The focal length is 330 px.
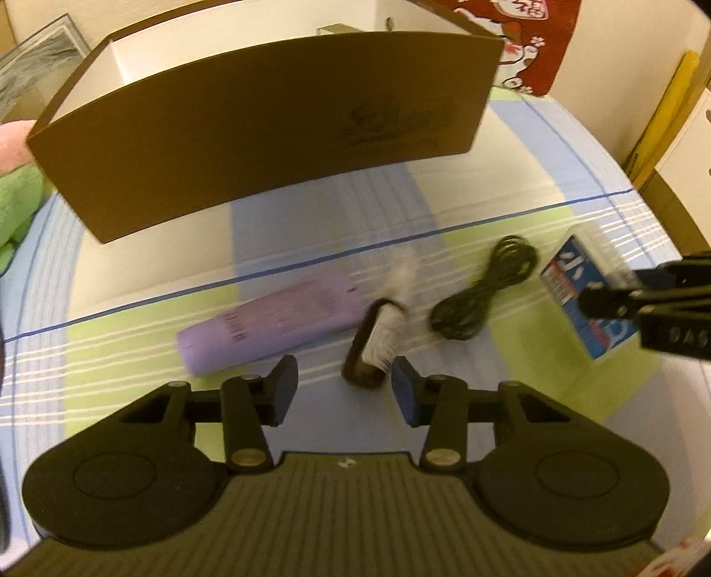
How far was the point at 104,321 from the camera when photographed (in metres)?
0.188

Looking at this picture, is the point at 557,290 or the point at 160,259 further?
the point at 160,259

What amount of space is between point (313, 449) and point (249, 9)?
43.6 centimetres

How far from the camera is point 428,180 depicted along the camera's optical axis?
25.7cm

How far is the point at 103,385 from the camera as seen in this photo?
166mm

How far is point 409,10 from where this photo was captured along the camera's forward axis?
26.4 cm

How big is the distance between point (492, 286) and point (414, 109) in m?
0.138

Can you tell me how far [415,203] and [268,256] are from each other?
4.58 inches

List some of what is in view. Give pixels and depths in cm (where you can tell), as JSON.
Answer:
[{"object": "small dark spray bottle", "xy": [378, 337], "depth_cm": 17.6}, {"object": "coiled black cable", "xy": [485, 293]}, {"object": "purple tube", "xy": [276, 320], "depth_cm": 17.5}]

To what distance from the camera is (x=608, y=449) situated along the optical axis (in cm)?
5.0

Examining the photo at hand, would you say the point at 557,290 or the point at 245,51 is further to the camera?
the point at 557,290

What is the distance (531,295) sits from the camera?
0.680 ft

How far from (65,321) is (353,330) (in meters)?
0.220

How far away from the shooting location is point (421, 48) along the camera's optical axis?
6.72 inches

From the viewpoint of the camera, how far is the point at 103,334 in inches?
7.20

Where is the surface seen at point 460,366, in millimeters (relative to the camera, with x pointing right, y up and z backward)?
(67, -50, -183)

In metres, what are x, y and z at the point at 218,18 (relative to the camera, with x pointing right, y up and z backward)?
(-0.150, 0.309, -0.273)

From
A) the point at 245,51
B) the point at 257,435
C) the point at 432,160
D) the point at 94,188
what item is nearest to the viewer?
the point at 257,435
